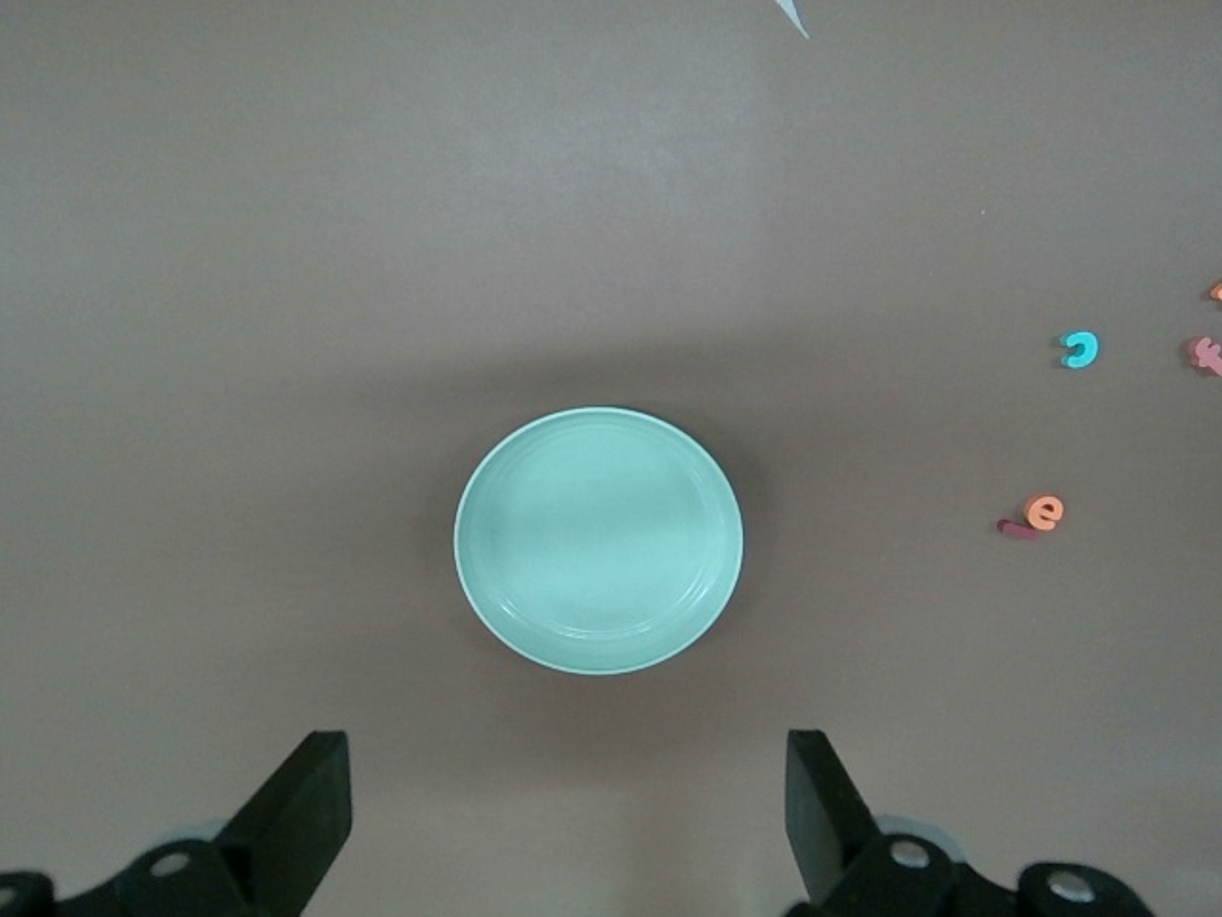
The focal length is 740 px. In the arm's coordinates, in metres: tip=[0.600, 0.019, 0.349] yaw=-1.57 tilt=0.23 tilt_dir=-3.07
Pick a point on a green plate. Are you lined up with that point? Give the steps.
Green plate: at (598, 543)
Where the gripper would land: (592, 392)
Offset right in the picture: about 0.002 m
Offset up in the picture: about -0.107 m
Picture right, in the arm's axes = (cos(yaw), sin(yaw)) = (cos(-1.57), sin(-1.57)) = (0.001, -1.000)
Picture up, in the arm's axes = (-sin(yaw), cos(yaw)) = (1.000, 0.001)
Move = offset right * picture right + offset up * picture up = 0.002 * (0.001, -1.000) + (-0.107) * (1.000, 0.001) = (-0.107, -0.002) m
Target = tip + move = (0.600, 0.019) + (-0.107, -0.002) = (0.493, 0.017) m
Distance to move = sqrt((-0.107)^2 + (-0.002)^2) = 0.107 m
Lined up (within 0.02 m)? 0.107 >= 0.02, so no
